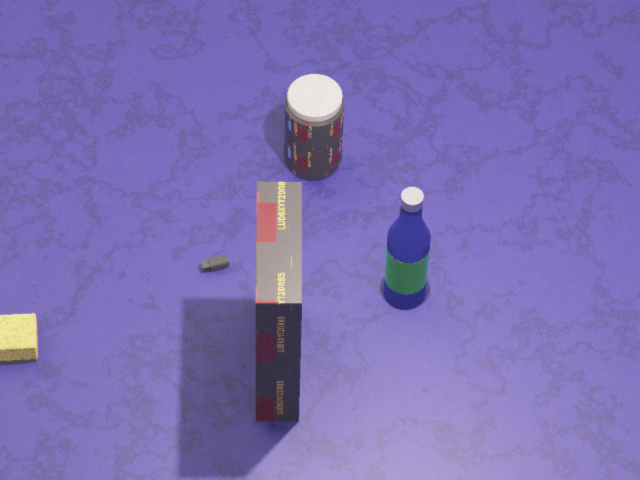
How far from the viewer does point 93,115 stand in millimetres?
3847

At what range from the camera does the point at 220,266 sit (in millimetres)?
3680

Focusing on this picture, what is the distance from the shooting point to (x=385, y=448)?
11.556 feet

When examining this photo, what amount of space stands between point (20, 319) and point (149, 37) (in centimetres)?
56.7

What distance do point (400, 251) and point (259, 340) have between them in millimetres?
276

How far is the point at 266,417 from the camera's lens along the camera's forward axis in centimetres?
353.5

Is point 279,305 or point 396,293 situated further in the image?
point 396,293

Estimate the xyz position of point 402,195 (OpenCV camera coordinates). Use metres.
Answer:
(0.111, -0.060, 3.484)

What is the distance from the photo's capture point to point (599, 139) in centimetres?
384.0

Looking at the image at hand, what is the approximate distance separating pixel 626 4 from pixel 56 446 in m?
1.156

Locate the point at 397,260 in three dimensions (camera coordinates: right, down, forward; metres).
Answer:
(0.107, 0.028, 3.563)

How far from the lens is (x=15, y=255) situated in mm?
3696

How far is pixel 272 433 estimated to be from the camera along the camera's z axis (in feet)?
11.589

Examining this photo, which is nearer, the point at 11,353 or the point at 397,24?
the point at 11,353

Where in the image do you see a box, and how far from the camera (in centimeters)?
[278, 301], 331.1 centimeters

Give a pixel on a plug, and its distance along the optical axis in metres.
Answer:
(214, 263), 3.675 metres

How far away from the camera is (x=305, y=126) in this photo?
3680mm

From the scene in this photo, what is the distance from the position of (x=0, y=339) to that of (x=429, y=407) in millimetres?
598

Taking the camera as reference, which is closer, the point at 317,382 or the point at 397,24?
the point at 317,382
